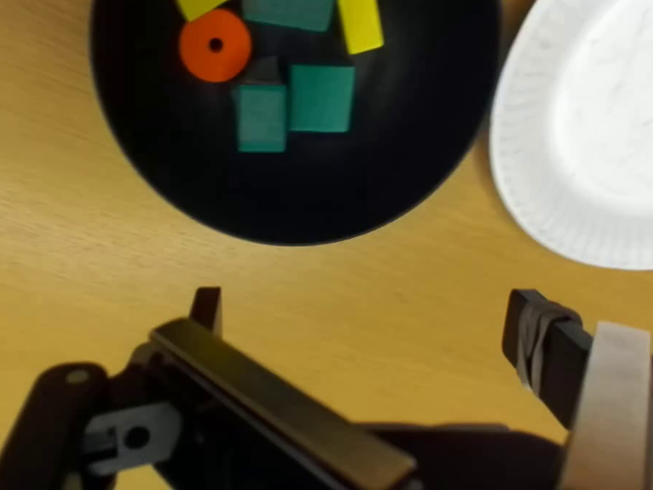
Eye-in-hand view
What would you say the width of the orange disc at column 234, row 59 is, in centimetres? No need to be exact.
4
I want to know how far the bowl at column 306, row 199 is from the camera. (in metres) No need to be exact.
0.29
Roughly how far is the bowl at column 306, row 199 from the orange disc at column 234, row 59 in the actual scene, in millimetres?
83
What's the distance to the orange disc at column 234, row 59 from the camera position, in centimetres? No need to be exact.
27
